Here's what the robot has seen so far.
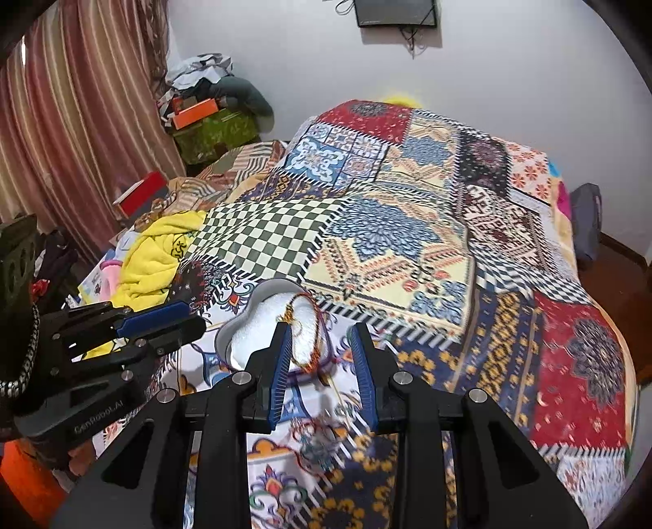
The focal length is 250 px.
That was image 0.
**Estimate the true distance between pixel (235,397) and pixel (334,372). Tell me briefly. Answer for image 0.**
As the crow flies, pixel (235,397) to pixel (334,372) is 15.9 cm.

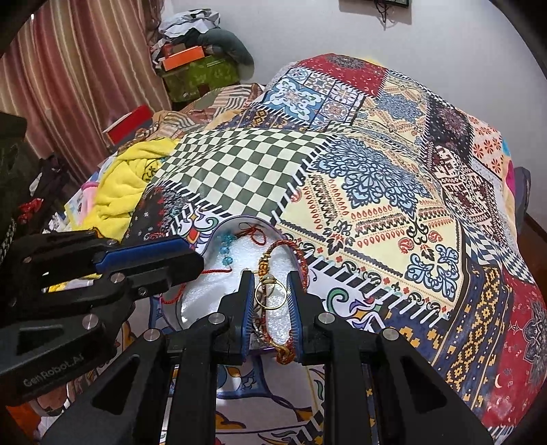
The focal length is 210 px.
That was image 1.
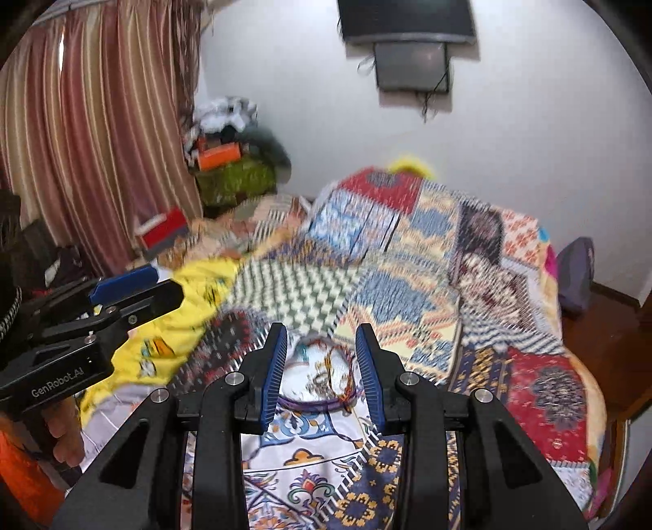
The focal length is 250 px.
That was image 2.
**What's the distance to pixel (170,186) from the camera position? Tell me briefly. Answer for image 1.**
From where the picture was taken, pixel (170,186) is about 22.4 cm away.

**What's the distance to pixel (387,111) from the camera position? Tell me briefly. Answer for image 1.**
Pixel (387,111) has a depth from the camera of 38.4 cm.

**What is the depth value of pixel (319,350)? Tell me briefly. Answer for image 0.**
The camera sees pixel (319,350) at a depth of 18.8 cm.

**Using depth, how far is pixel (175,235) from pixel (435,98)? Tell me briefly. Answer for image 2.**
Between pixel (175,235) and pixel (435,98), the distance is 154.7 cm.

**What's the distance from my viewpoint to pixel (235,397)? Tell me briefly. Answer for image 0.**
Seen from the camera, pixel (235,397) lies at a depth of 6.6 cm.

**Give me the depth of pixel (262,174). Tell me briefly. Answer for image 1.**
The range from the camera to pixel (262,174) is 21.0 cm.

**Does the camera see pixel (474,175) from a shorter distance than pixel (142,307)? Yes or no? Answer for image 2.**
No

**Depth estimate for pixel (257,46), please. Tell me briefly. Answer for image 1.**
The distance from the camera to pixel (257,46) is 111.9 cm.

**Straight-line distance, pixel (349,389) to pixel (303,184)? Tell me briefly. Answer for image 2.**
The estimated distance from pixel (303,184) to pixel (349,389) is 172.6 cm.

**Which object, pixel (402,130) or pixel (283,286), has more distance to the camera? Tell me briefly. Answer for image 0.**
Of pixel (402,130) and pixel (283,286), the more remote from the camera is pixel (402,130).

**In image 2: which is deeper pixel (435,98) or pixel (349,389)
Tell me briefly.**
For pixel (435,98) versus pixel (349,389), the deeper object is pixel (435,98).

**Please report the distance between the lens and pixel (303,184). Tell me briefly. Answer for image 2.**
The estimated depth of pixel (303,184) from the camera is 179.8 cm.

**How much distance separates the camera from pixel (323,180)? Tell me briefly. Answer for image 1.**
Along the camera's viewing axis, pixel (323,180) is 18.4 cm out.

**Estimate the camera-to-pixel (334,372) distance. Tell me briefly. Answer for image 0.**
Along the camera's viewing axis, pixel (334,372) is 21.0 cm out.

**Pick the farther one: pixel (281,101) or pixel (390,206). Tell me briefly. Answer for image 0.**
Ranking pixel (281,101) and pixel (390,206) by depth, the farther comes out as pixel (281,101).

